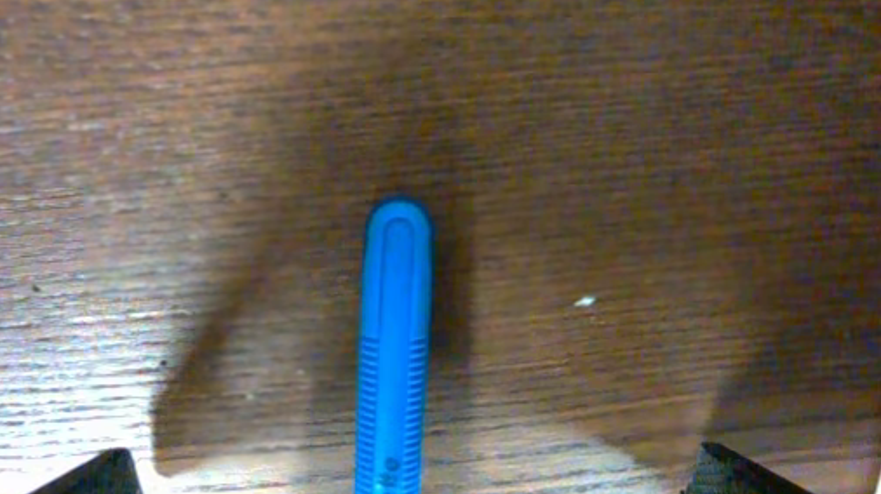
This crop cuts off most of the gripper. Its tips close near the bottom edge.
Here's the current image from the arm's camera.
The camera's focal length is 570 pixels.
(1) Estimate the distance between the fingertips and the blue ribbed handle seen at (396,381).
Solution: Distance is 2.2 cm.
